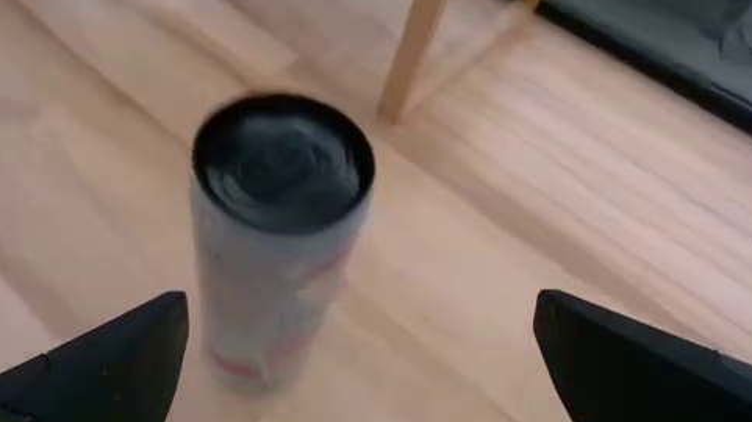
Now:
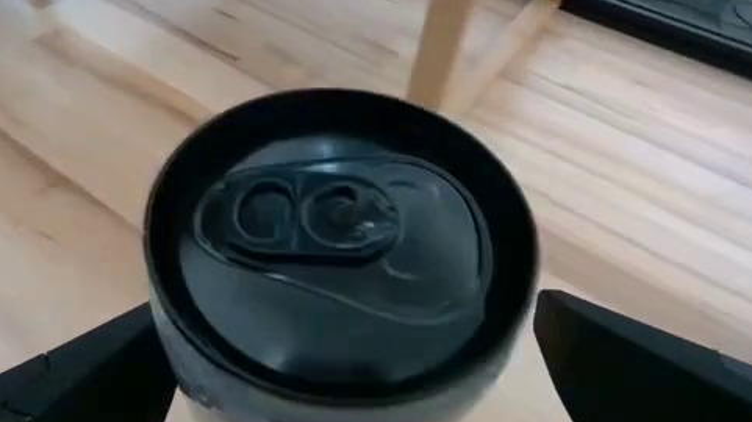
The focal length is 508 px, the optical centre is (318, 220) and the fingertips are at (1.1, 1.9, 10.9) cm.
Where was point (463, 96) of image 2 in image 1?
[440, 74]
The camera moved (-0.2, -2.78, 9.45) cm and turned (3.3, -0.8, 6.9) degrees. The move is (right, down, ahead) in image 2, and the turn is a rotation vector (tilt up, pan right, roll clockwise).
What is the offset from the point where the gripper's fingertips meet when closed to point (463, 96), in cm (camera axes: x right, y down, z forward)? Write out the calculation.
In image 1: (440, 74)
Lens distortion: small
Without the rotation = (440, 74) rotated by (-3.3, 0.8, -6.9) degrees = (429, 91)
Parallax in x = 429 - 463 = -34 px
Pixels from centre = 429 - 318 = 111 px
Depth = (focal length * move right - pixels from centre * move ahead) / parallax = (508 * (-0.2) - 111 * 9.45) / (-34) = (-101.6 - 1048.95) / (-34) = -1150.55 / (-34) = 33.8 cm
Right of the camera = (x - centre x) * depth / focal length = (463 - 318) * 33.8 / 508 = 9.6 cm
Down from the camera = (y - centre y) * depth / focal length = (96 - 220) * 33.8 / 508 = -8.3 cm
From the fingertips = (right, down, depth) - fingertips = (9.6, -8.3, 33.8) - (1.1, 1.9, 10.9) = (8.5, -10.2, 22.9) cm
Would the fingertips close on that exact spot? no
